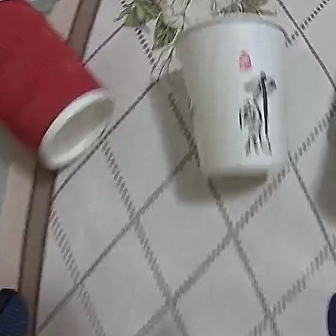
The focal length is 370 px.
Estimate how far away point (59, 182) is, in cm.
27.3
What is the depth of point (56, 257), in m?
0.264
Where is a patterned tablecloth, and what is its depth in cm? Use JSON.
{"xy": [173, 317], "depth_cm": 24.6}
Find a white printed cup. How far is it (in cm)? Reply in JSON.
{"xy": [239, 101], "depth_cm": 20.0}
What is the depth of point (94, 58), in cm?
28.4
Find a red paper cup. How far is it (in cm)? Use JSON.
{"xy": [29, 83], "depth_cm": 21.7}
